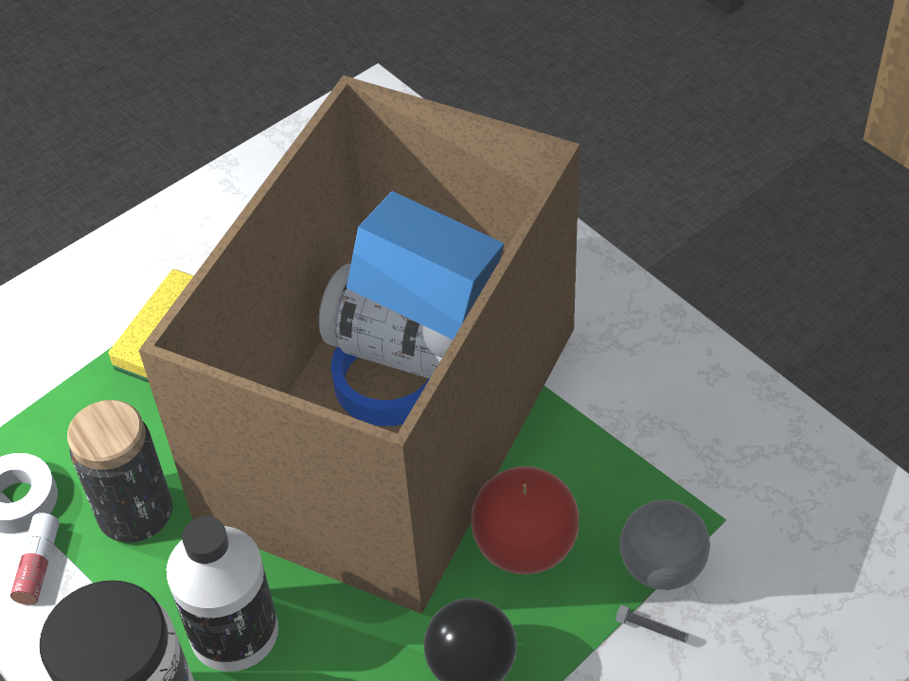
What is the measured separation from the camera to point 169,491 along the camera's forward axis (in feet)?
4.091

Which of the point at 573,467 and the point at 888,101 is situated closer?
the point at 573,467

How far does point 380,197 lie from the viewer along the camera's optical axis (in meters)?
1.304

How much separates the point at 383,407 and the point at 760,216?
1.162 meters

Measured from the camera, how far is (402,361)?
1.234 m

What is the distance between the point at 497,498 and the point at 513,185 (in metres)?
0.250

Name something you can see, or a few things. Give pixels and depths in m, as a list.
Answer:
- box (421, 263): 1.115 m
- ball (665, 545): 1.126 m

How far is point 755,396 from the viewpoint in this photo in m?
1.284

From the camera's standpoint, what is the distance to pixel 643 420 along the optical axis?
127.3 centimetres

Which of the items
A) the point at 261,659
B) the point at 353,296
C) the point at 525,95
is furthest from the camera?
the point at 525,95

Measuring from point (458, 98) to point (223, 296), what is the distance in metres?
1.384

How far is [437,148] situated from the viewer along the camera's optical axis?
122.5 centimetres

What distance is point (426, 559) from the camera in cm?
113.3

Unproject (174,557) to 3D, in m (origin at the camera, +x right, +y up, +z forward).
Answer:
(-0.195, -0.152, 1.087)

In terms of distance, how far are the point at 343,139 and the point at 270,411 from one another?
293mm

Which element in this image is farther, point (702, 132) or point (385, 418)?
point (702, 132)

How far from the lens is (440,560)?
1.170 meters

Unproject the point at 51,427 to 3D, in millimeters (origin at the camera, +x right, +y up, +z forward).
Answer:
(-334, -73, 1291)
